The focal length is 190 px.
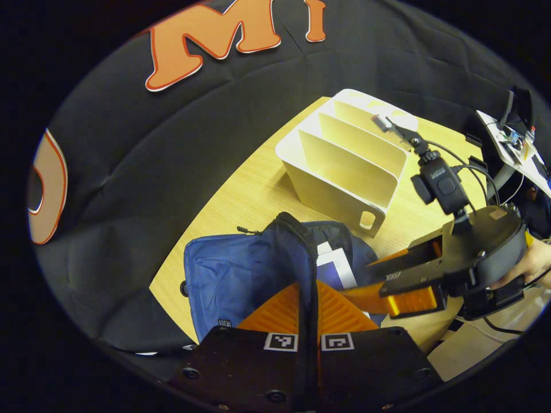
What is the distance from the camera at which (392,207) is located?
15.49 inches

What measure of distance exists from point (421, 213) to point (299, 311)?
0.44 metres

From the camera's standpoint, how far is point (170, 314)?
16.64 inches

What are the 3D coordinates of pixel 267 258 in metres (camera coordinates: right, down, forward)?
(-0.018, 0.113, 0.337)

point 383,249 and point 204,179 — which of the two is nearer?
point 383,249

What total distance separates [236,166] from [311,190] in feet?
1.09

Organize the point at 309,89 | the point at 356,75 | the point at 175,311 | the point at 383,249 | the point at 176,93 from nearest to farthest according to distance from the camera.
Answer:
the point at 176,93 < the point at 383,249 < the point at 175,311 < the point at 309,89 < the point at 356,75

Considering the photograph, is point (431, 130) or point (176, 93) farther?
point (431, 130)

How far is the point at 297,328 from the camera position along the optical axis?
0.249 ft

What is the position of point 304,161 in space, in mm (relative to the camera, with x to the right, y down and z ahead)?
(69, -126, 436)

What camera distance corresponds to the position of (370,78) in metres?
0.73

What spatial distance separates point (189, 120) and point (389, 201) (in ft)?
1.65

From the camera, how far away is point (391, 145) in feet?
1.08

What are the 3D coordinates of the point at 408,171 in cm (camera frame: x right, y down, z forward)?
(38.3, -12.1, 42.3)

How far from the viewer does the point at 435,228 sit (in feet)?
1.06

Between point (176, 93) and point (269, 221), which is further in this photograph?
point (269, 221)

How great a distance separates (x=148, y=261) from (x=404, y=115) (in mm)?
910

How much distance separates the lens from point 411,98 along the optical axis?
0.70 metres

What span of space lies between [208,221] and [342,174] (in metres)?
0.41

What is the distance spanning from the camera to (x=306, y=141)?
378 mm

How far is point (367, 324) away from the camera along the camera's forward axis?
0.232 feet

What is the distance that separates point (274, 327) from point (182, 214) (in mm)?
510

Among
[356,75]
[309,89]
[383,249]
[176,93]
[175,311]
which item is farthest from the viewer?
[356,75]
